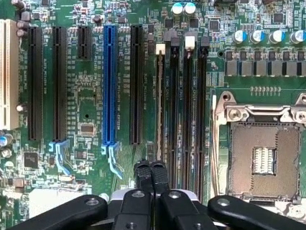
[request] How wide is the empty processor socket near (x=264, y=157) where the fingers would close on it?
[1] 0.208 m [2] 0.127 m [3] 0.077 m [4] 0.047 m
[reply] 4
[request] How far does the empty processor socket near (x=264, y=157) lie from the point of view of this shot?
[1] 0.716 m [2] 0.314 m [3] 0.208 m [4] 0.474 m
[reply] 3
